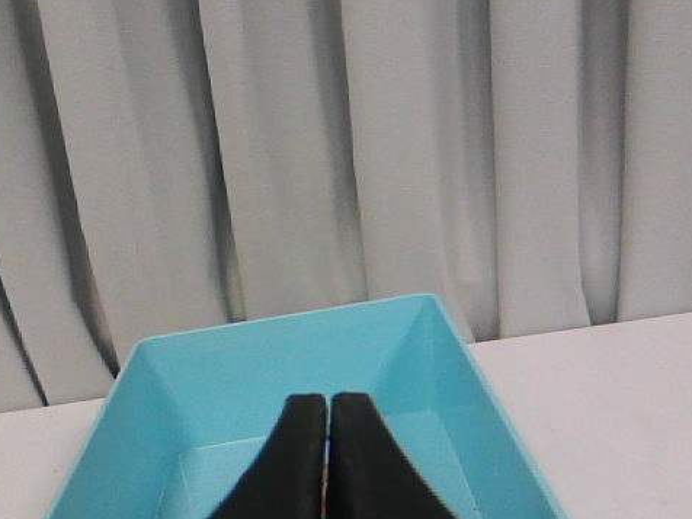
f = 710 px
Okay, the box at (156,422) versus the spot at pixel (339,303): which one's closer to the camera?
The box at (156,422)
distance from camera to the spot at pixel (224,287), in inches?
~26.2 inches
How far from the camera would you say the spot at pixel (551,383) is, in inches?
~24.2 inches
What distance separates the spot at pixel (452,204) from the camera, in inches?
~25.3 inches
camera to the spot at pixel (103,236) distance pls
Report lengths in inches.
~24.3 inches
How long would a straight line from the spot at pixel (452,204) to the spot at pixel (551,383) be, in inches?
~6.9 inches
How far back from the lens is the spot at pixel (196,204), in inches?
~24.5 inches
